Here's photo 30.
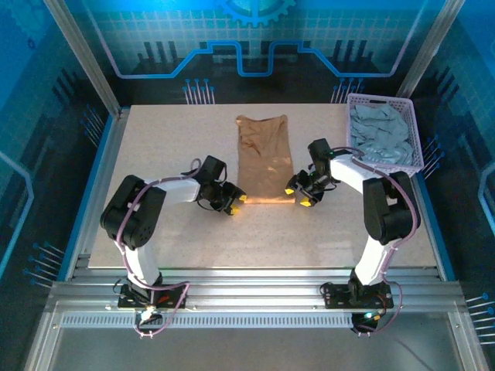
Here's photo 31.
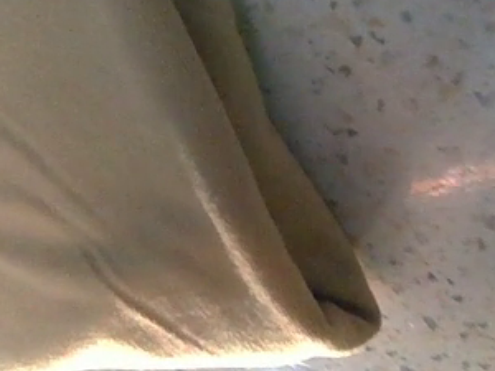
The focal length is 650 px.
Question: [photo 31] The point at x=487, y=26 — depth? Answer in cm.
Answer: 7.8

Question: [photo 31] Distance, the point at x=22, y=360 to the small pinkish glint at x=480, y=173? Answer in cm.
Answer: 11.4

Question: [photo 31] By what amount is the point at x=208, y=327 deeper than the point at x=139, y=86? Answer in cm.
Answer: 2.1

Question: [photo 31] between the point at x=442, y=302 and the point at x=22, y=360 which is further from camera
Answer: point at x=22, y=360

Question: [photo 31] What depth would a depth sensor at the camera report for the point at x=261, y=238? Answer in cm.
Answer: 9.9

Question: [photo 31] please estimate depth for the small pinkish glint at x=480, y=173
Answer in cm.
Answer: 9.1

